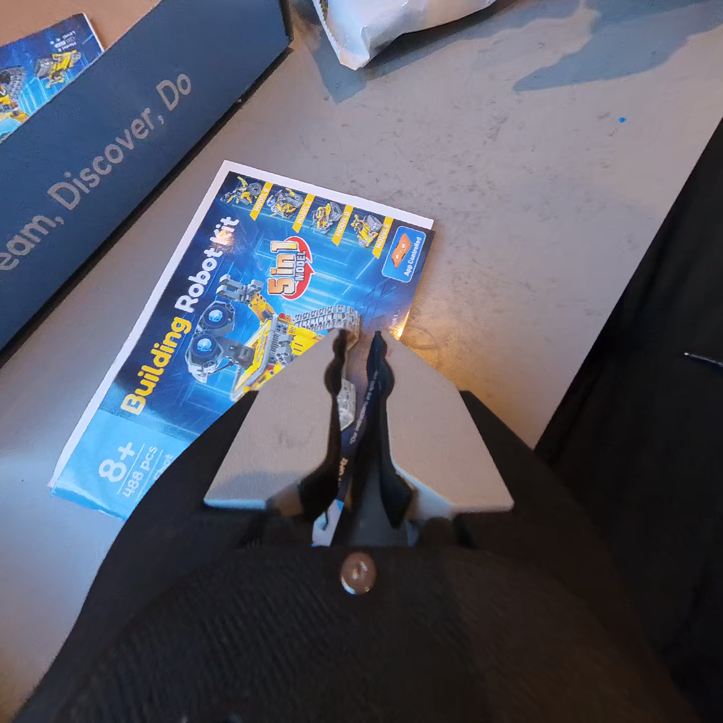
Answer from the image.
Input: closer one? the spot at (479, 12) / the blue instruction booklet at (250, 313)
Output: the blue instruction booklet at (250, 313)
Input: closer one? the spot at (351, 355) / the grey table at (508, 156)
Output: the spot at (351, 355)
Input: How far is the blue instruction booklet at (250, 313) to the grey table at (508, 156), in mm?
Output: 179 millimetres
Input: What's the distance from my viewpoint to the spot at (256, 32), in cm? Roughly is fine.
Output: 18 centimetres
